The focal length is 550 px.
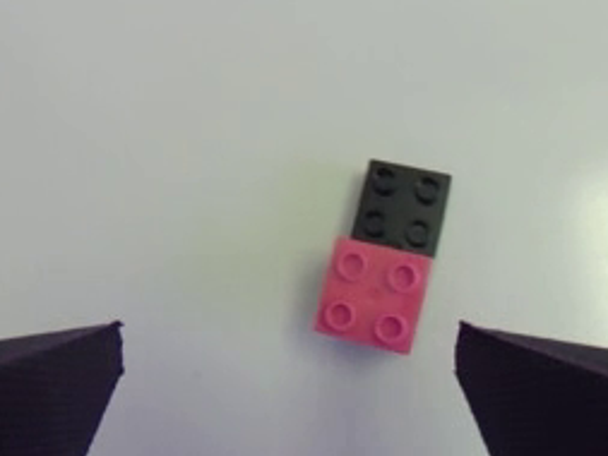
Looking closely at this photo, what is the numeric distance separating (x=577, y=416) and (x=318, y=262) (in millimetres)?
150

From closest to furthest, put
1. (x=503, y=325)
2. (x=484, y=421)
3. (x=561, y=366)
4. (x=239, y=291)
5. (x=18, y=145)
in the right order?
(x=561, y=366), (x=484, y=421), (x=503, y=325), (x=239, y=291), (x=18, y=145)

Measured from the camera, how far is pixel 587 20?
0.677ft

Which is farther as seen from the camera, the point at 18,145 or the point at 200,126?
the point at 18,145

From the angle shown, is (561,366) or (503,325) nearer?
(561,366)

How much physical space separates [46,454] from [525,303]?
171 mm

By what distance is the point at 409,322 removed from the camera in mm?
163

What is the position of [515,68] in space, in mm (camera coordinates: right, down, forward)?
(89, -66, 211)

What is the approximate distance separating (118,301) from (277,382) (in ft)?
0.264

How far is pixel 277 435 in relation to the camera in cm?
20.7

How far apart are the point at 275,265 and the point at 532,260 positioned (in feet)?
0.333

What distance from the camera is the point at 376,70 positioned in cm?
22.5

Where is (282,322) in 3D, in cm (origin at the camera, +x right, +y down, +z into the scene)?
(-0.8, 3.8, 21.5)

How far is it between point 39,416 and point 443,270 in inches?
6.26

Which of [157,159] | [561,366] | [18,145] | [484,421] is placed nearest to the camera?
[561,366]

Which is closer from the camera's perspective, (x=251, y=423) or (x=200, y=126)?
(x=251, y=423)

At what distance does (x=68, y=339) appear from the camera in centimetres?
9.1

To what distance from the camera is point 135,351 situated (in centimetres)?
22.7

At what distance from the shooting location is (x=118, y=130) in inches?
9.83

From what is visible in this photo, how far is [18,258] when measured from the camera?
0.252m

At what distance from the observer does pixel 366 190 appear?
0.197 metres

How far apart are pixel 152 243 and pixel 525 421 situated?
0.184 meters

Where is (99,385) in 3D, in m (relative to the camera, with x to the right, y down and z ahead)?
(-0.041, 0.032, 0.102)
